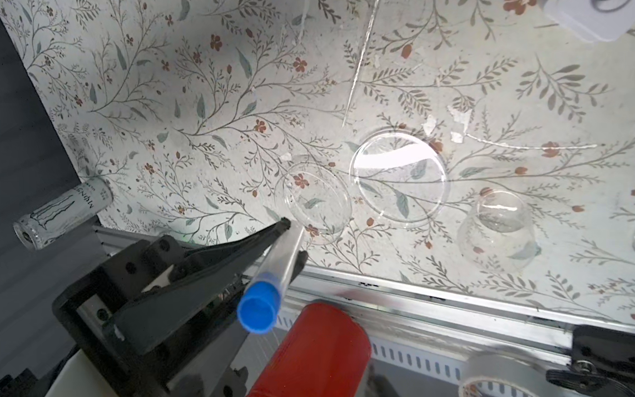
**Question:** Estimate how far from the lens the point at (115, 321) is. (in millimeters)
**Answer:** About 157 millimeters

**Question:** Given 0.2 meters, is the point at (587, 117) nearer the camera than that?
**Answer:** No

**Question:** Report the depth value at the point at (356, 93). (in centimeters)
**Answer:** About 34.3 centimeters

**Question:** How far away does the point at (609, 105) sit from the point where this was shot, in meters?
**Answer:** About 0.266 meters

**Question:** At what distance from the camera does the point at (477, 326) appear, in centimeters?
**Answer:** About 40.7 centimeters

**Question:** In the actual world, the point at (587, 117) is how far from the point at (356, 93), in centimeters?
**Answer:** About 17.0 centimeters

